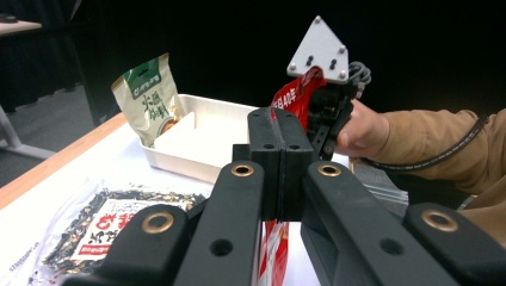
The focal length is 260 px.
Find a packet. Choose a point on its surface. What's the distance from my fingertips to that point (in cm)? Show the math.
Where the fingertips would meet: at (264, 132), depth ≈ 10.8 cm
Packet: at (144, 89), depth ≈ 43.9 cm
Forward = object depth - fingertip depth = 43.9 - 10.8 = 33.1 cm
Right of the fingertips ≈ -18.8 cm
Down from the fingertips ≈ -8.6 cm
Straight-line distance = sqrt(forward^2 + right^2 + down^2) = sqrt(33.1^2 + (-18.8)^2 + (-8.6)^2) = 39.0 cm
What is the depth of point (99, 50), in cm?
130.6
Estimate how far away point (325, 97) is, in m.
0.26
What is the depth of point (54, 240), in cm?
32.7
